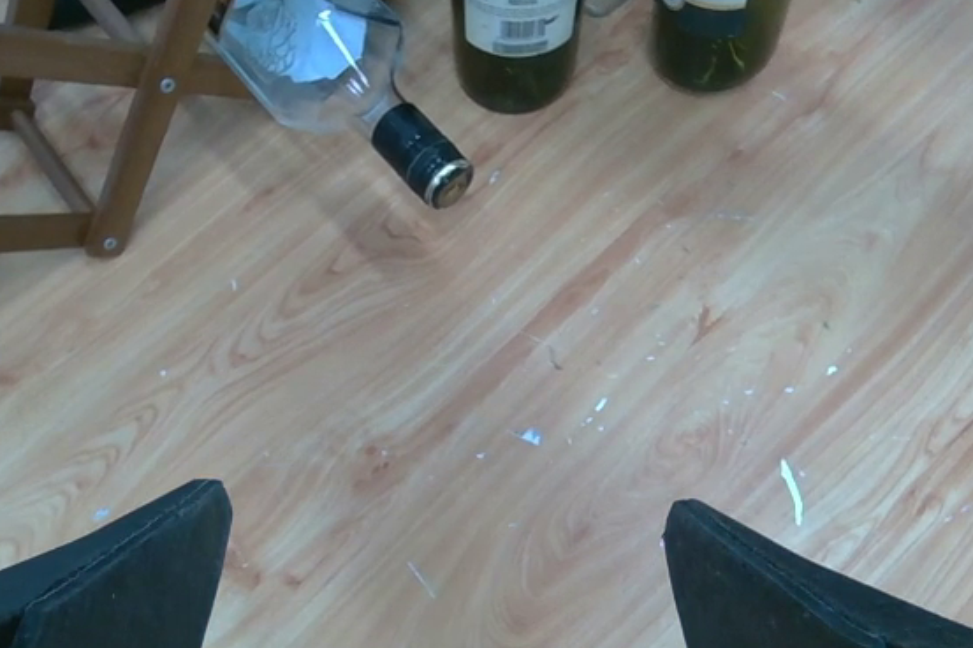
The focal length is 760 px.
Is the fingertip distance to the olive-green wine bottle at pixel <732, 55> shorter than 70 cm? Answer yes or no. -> yes
